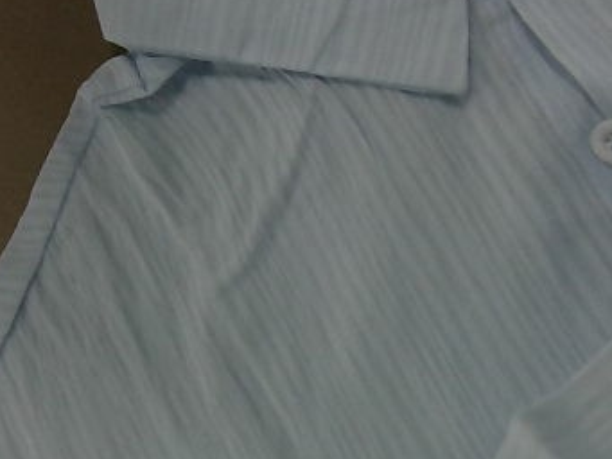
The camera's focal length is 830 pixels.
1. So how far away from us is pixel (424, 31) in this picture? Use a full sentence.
The estimated depth of pixel (424, 31) from the camera is 24.1 cm.
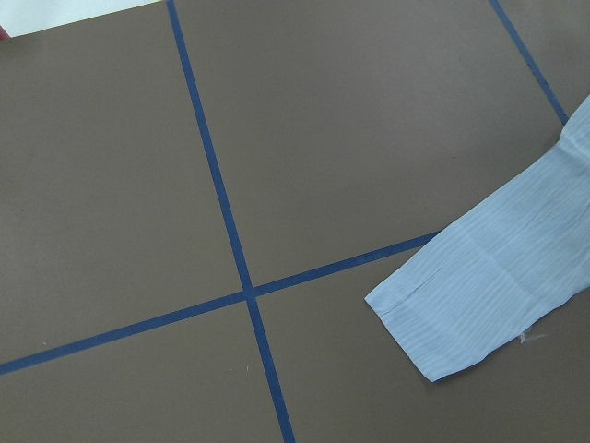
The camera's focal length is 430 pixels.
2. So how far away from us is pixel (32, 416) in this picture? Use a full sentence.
The estimated depth of pixel (32, 416) from the camera is 39.3 cm.
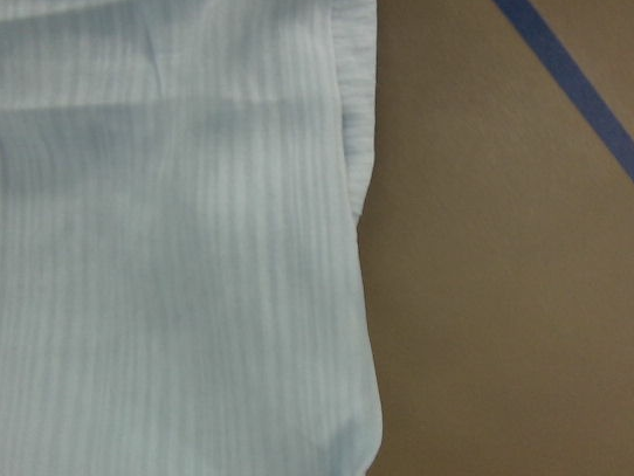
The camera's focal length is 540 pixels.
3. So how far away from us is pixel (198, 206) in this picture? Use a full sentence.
The estimated depth of pixel (198, 206) from the camera is 19.0 cm.
